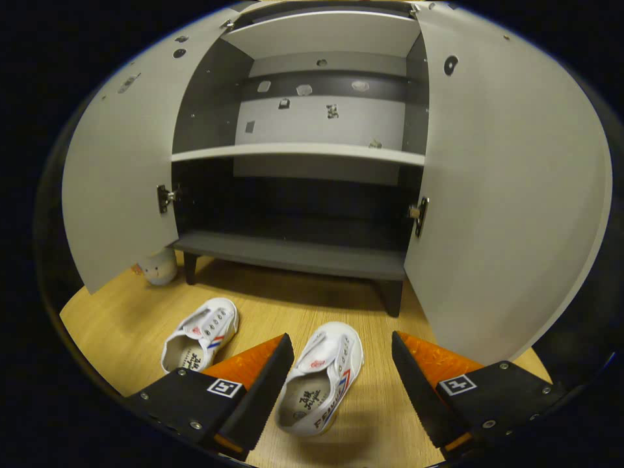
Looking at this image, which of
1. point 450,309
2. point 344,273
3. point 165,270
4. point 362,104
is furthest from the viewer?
point 362,104

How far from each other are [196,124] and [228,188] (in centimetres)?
26.4

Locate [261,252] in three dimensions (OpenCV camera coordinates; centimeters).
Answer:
(-9.1, 3.7, 36.4)

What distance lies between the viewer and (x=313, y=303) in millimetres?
406

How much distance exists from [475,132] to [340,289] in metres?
0.426

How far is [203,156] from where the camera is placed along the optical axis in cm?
31.8

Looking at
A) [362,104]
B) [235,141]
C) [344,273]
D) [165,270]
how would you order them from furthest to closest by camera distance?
[235,141]
[362,104]
[165,270]
[344,273]

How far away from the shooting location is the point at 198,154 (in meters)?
0.318

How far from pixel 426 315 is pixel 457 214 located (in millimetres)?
142

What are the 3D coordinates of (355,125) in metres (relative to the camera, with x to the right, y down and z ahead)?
(0.115, -0.357, 0.512)

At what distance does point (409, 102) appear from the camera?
41.0 cm

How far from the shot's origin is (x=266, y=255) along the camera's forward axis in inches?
14.03

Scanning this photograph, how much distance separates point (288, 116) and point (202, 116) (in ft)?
0.859

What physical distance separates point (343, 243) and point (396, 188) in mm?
276

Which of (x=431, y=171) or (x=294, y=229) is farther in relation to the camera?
(x=294, y=229)

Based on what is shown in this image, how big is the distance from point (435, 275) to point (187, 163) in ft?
1.709

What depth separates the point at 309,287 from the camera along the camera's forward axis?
1.507 feet

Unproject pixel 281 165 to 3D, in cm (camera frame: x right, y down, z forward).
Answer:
(-9.5, -22.8, 58.0)

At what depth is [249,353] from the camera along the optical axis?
0.108 meters

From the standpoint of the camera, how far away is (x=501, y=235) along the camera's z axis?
0.109 meters

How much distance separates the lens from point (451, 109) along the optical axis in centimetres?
16.8

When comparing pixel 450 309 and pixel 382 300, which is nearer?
pixel 450 309
